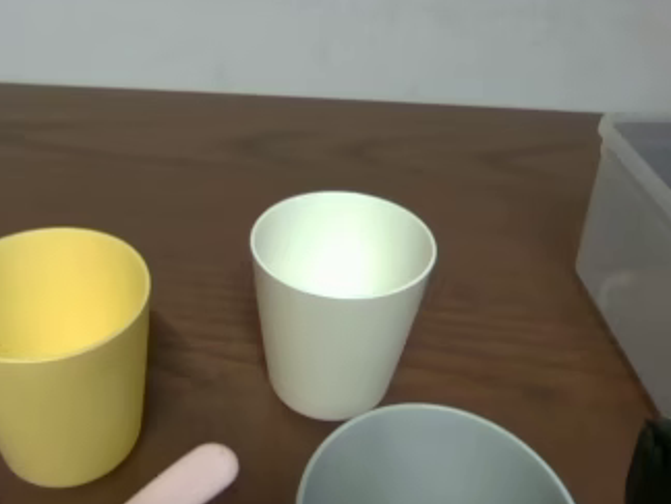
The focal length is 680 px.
How far does the camera sit from the spot at pixel <71, 30>? (in cm) Roughly is fine. Answer: 55 centimetres
How far does the camera sit from the spot at pixel <197, 104>? (in cm) Roughly is fine. Answer: 57 centimetres
How far does the camera sit from the spot at pixel <611, 84>? (in cm) Roughly is fine. Answer: 60 centimetres
How far does the camera sit from the spot at pixel <154, 446>? (in cm) Roughly is fine. Answer: 29 centimetres
How far does the camera sit from the spot at pixel <83, 222>? (in cm) Roughly is fine. Answer: 42 centimetres
How far does the camera sit from the spot at pixel <150, 222>? (in cm) Roughly is fine. Answer: 42 centimetres
